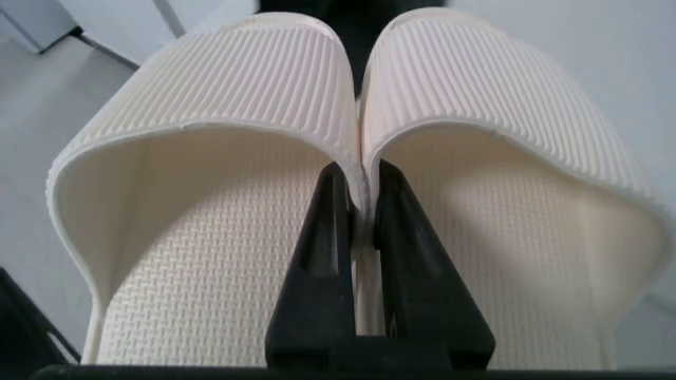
[INFO] depth to the surface at x=176, y=201: 14.8 cm
[INFO] distance from camera to the surface at x=150, y=192: 14.6 cm
[INFO] d(the surface at x=150, y=192, the surface at x=176, y=201): 1.1 cm
